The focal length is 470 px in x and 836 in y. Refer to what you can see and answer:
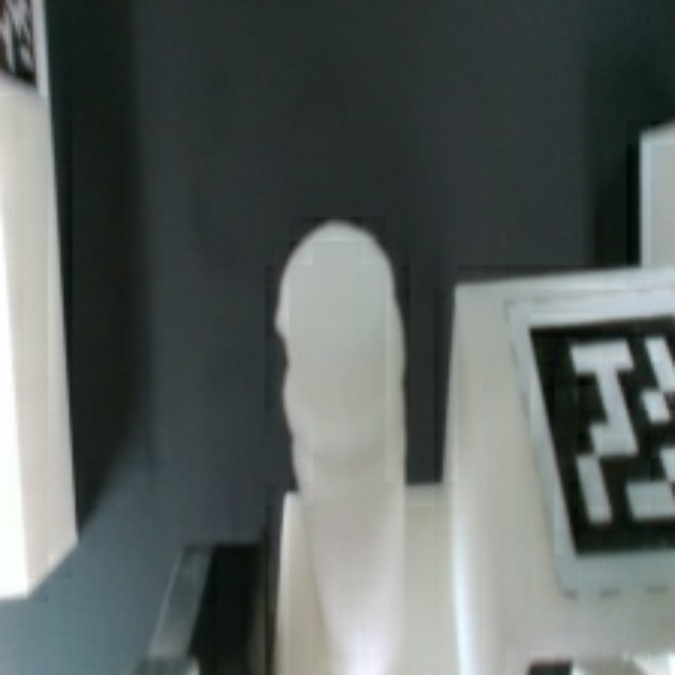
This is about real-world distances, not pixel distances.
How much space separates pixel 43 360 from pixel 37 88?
0.06m

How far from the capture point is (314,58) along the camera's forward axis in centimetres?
17.9

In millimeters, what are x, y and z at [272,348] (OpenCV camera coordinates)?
(-28, 4, 190)

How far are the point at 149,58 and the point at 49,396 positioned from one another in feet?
0.27

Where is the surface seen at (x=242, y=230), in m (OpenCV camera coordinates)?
(-0.039, -0.022, 0.186)

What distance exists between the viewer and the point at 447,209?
18.3 centimetres

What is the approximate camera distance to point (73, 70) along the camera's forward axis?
182 millimetres

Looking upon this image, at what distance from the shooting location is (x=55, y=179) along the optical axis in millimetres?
186

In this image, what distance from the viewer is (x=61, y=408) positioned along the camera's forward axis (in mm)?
190

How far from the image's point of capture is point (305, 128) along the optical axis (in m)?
0.18

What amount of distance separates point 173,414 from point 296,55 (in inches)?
3.68

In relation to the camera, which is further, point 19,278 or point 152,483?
point 152,483

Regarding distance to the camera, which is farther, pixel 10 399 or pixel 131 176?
pixel 131 176

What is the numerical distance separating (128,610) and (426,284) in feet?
0.47

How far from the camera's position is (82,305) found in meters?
0.19

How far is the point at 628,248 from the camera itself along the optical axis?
0.18m

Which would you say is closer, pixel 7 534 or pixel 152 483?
pixel 7 534

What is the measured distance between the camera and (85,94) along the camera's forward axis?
0.599 feet

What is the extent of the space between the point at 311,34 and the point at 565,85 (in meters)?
0.10

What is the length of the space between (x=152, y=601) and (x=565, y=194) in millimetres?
189

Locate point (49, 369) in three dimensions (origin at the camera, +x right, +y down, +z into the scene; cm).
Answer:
(-11.3, 0.8, 18.4)
